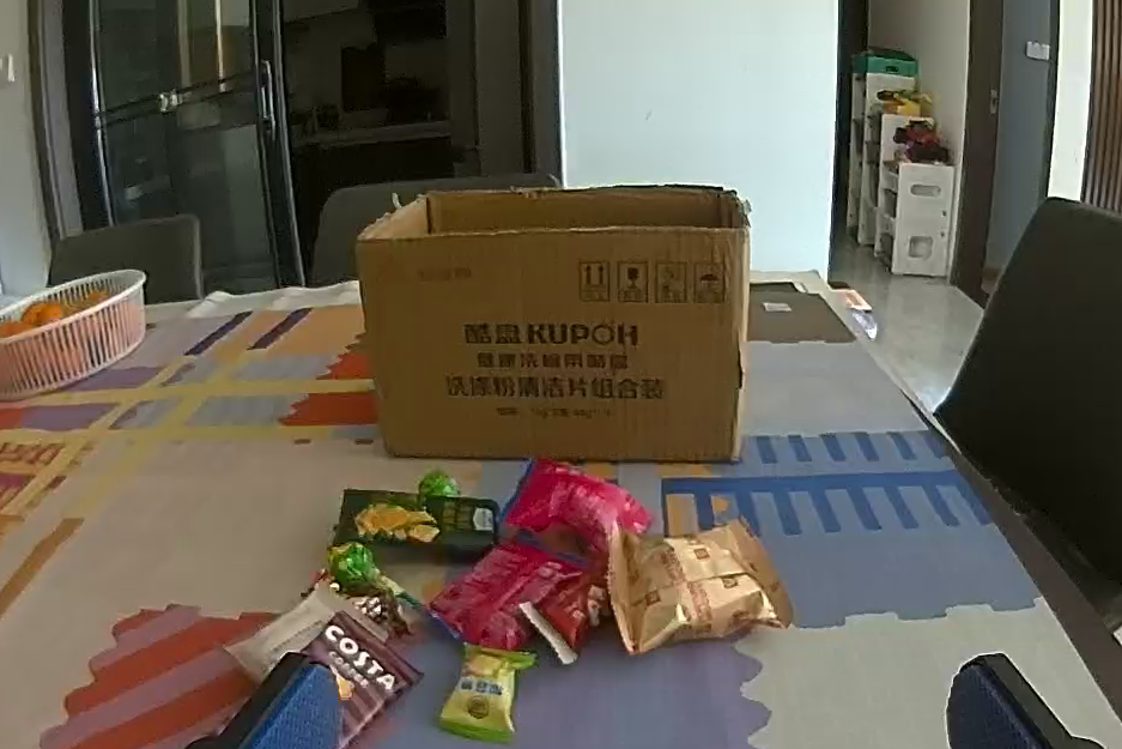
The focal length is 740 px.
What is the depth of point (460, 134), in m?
1.731
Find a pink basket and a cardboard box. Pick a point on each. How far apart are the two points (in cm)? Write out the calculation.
Pink basket: at (52, 356), depth ≈ 59.2 cm
Cardboard box: at (531, 324), depth ≈ 42.0 cm
Difference across the image ≈ 56.2 cm
Depth difference = 59.2 - 42.0 = 17.2 cm
Straight-line distance = √(difference across the image² + depth difference²) = √(56.2² + 17.2²) = 58.8 cm
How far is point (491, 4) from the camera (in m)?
1.496
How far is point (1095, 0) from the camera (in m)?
1.838
